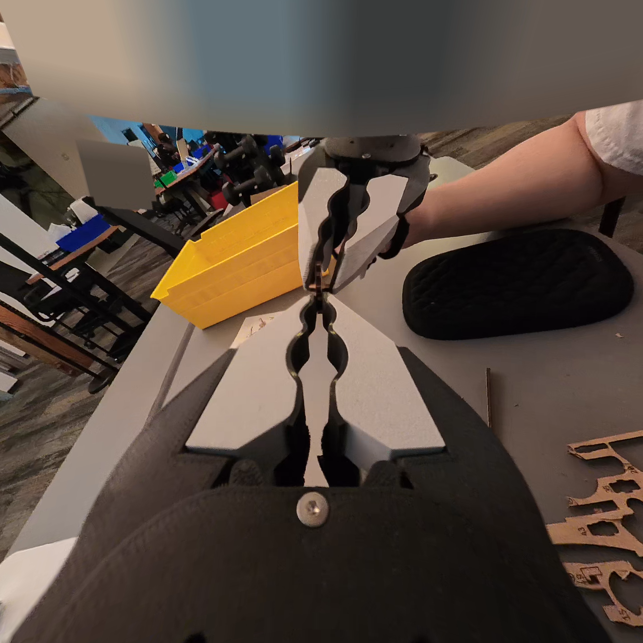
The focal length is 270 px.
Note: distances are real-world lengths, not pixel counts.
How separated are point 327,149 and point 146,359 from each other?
1.685 feet

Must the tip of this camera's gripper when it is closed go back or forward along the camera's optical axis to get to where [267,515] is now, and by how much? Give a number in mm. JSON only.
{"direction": "back", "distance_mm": 103}

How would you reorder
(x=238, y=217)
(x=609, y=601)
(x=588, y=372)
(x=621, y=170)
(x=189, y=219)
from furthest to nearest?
(x=189, y=219)
(x=238, y=217)
(x=621, y=170)
(x=588, y=372)
(x=609, y=601)

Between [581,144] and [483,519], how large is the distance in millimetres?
391

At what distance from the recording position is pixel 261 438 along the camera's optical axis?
0.219ft

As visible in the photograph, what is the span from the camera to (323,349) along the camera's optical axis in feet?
1.100

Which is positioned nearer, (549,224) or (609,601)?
(609,601)

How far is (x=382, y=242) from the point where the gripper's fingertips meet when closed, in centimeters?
5.3

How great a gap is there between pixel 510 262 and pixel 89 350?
3.509m

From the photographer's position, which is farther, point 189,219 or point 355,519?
point 189,219

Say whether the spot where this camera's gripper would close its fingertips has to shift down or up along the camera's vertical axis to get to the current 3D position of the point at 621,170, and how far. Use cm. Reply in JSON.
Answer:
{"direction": "up", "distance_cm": 13.2}

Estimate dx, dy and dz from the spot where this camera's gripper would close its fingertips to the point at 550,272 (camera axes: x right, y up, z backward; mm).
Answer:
(211, 31, -95)

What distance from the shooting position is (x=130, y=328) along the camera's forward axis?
1.824 metres

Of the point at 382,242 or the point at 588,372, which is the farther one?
the point at 588,372

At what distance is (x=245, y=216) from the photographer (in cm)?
56.1

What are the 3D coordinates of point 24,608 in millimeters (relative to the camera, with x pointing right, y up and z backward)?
(-294, -283, -266)

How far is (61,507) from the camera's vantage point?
0.346 m

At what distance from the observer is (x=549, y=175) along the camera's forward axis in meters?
0.286

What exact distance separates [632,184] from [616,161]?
4.1 centimetres

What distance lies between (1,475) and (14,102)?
687.1cm

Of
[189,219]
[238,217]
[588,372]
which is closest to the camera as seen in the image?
[588,372]

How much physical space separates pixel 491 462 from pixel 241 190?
3.491 ft

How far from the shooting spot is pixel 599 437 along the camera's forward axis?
174mm

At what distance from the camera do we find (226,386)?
0.266ft

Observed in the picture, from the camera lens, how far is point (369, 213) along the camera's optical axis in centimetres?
16.8

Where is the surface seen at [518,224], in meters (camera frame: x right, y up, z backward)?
(0.234, 0.115, -0.320)

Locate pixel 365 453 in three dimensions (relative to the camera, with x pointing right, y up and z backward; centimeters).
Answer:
(1.1, -3.3, -6.8)
